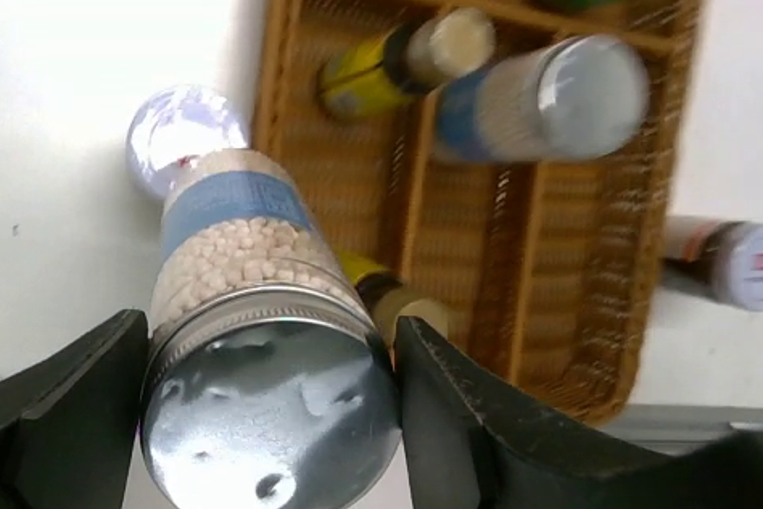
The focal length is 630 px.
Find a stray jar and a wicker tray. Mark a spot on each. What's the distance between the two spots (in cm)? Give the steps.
Stray jar: pixel (736, 263), depth ≈ 41.9 cm
Wicker tray: pixel (515, 274), depth ≈ 42.8 cm
Offset in the image plane ≈ 14.6 cm
Depth offset = 42.8 − 41.9 = 0.9 cm
Total distance = √(offset in the image plane² + depth offset²) = √(14.6² + 0.9²) = 14.6 cm
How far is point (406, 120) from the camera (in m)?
0.419
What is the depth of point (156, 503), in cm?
8.9
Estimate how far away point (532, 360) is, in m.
0.488
